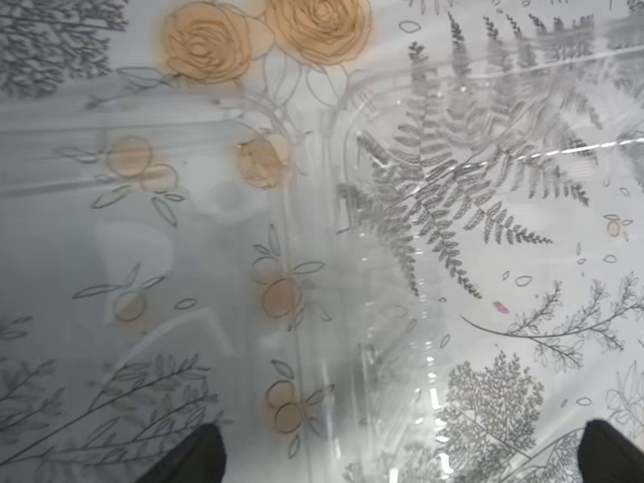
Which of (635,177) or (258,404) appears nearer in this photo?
(258,404)

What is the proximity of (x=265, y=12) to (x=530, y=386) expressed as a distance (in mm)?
169

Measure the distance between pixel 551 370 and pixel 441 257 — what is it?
0.069 metres

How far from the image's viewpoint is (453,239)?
0.458 ft

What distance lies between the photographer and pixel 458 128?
0.142 meters

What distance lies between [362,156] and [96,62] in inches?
3.33

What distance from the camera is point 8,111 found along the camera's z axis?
4.79 inches

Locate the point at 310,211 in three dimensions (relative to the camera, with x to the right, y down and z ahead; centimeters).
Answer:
(-0.3, -1.0, 13.2)

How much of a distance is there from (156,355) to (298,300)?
43mm

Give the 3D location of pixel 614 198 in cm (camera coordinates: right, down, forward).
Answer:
(14.0, -1.9, 15.3)

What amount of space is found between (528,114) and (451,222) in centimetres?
6.1

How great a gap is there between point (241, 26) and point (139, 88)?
38 millimetres

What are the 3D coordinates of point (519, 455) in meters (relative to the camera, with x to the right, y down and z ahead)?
(0.080, 0.082, 0.139)

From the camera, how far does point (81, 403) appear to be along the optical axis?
0.396 ft

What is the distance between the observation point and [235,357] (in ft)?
0.415

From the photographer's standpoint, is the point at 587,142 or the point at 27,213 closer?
the point at 27,213

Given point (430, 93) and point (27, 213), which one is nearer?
point (27, 213)

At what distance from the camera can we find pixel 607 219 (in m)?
0.152

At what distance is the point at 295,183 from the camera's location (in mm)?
132

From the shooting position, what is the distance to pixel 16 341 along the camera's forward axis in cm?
11.9

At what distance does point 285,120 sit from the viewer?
13.2 cm
